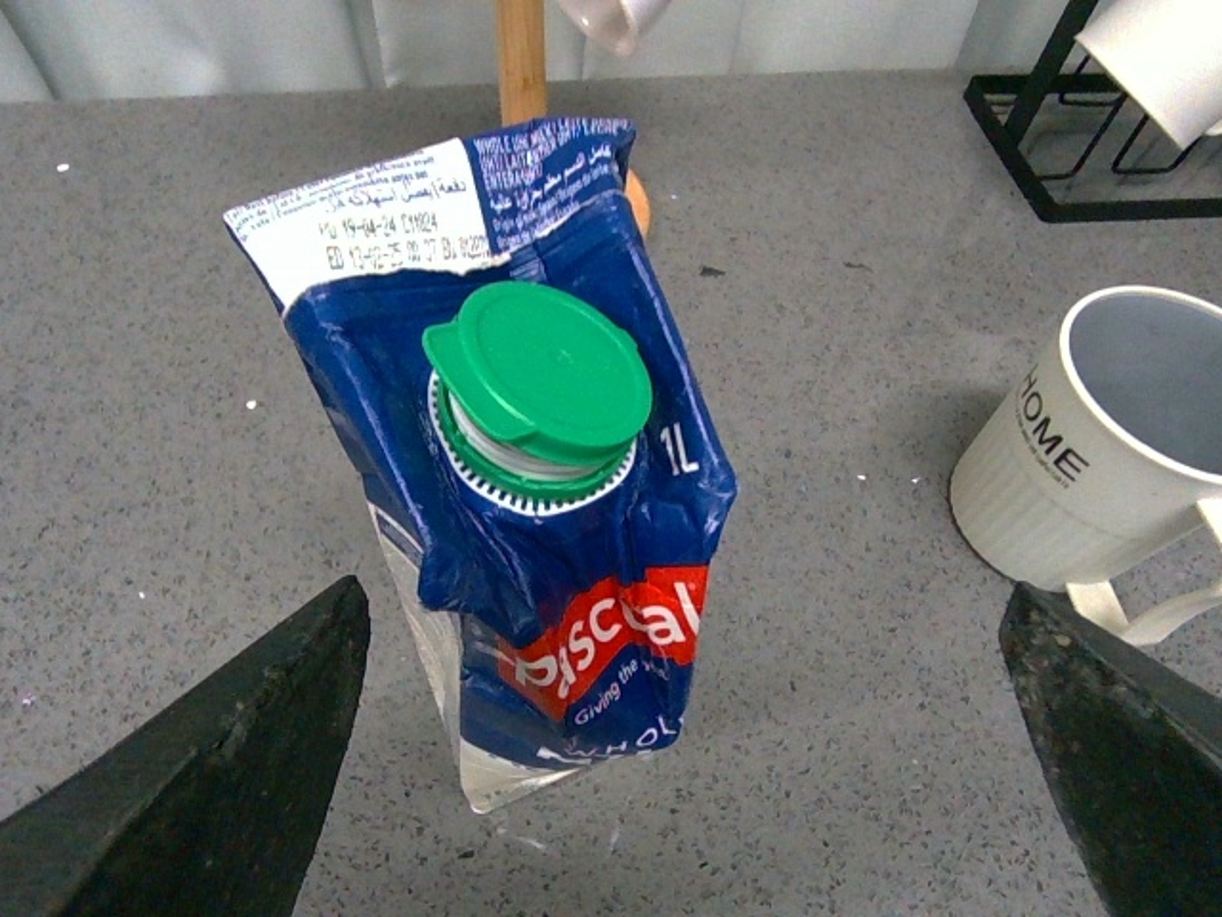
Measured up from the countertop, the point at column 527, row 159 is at 19.9 cm.
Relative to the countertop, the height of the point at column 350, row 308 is 19.8 cm.
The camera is 27.7 cm above the countertop.
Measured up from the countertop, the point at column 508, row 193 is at 19.7 cm.
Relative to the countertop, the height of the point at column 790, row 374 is 0.0 cm.
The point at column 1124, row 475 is 8.6 cm above the countertop.
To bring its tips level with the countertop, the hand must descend 18.3 cm.
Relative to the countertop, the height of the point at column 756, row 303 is 0.0 cm.
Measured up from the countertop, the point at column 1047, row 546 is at 3.4 cm.
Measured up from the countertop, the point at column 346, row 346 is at 19.7 cm.
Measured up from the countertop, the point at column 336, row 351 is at 19.6 cm.
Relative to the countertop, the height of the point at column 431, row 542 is 18.8 cm.
